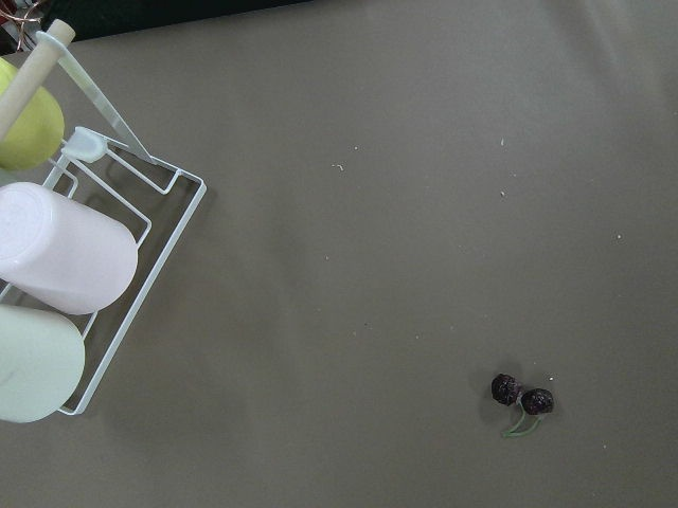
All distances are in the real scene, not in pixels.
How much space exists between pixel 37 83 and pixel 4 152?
80 mm

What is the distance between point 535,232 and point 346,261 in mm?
183

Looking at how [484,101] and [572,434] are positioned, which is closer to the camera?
[572,434]

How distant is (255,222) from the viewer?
46.2 cm

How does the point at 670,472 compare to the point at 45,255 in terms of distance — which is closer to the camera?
the point at 45,255

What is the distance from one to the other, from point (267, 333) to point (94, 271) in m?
0.158

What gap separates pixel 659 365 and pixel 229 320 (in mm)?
389

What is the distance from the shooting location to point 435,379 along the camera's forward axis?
0.432 m

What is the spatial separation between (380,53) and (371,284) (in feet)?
0.807

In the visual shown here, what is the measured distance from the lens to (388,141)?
1.603ft

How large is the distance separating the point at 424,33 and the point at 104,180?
14.09 inches

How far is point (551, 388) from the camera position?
1.424 ft

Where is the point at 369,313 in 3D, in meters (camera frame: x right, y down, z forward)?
(0.027, 0.051, 0.444)

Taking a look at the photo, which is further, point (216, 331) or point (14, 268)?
point (216, 331)

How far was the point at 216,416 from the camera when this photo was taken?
1.368 ft

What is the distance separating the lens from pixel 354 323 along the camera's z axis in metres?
0.442

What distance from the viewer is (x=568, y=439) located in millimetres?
424

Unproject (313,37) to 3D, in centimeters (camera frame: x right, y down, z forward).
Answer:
(-2.8, -23.0, 51.5)

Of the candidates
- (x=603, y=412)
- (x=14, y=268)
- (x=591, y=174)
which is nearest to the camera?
(x=14, y=268)

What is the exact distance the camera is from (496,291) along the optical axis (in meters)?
0.454

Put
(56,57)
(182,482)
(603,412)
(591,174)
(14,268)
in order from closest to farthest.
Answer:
(14,268) → (56,57) → (182,482) → (603,412) → (591,174)

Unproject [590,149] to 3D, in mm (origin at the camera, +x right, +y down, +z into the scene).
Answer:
(252, -108, 495)

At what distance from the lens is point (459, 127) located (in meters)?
0.496
